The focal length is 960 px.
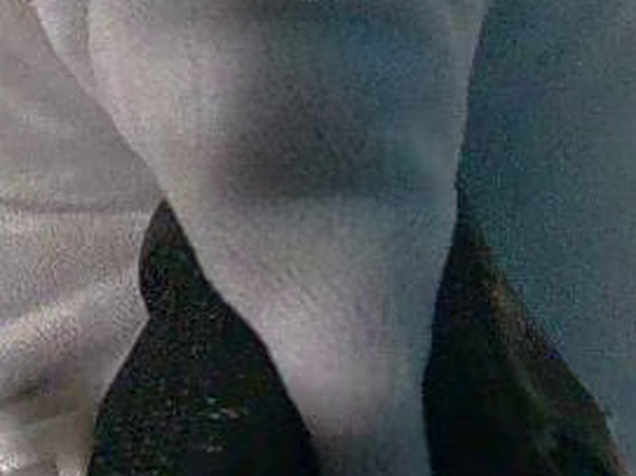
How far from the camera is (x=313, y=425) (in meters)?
0.064

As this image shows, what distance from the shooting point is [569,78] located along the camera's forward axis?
10.4 centimetres

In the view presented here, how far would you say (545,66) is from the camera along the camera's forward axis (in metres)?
0.101

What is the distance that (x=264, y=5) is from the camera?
60 millimetres

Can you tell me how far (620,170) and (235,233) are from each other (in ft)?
0.212

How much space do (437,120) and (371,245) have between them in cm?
1.0

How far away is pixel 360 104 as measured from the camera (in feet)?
0.202

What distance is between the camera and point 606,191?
0.113 meters

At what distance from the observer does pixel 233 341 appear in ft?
0.208

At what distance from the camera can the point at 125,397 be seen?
0.209 feet

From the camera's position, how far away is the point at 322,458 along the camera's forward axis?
0.064 meters

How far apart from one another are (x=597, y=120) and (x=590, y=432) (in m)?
0.051

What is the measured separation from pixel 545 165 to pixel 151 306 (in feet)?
0.187

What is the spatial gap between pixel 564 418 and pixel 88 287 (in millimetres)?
66

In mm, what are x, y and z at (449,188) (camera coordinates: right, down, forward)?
(9, -4, 67)

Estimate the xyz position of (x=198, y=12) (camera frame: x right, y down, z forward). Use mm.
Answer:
(-8, -14, 60)

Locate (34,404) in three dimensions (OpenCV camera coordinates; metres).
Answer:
(-0.036, 0.021, 0.121)

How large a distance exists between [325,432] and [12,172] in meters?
0.067
